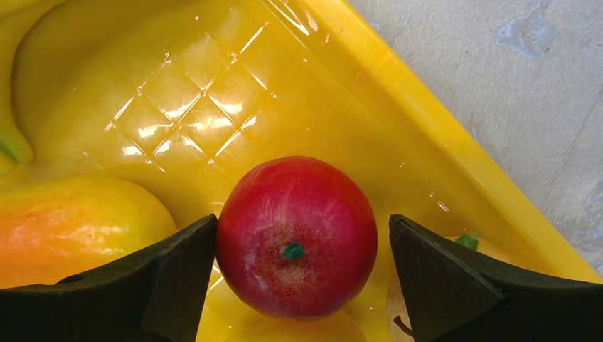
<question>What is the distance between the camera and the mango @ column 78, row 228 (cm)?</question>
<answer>~14.0 cm</answer>
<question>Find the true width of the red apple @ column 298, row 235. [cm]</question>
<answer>~6.6 cm</answer>
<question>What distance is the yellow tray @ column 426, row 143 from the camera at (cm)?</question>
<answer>~12.4 cm</answer>
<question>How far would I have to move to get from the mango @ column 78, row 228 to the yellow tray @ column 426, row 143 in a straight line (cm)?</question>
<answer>~15.8 cm</answer>
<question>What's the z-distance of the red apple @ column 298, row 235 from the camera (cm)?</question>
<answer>~11.5 cm</answer>
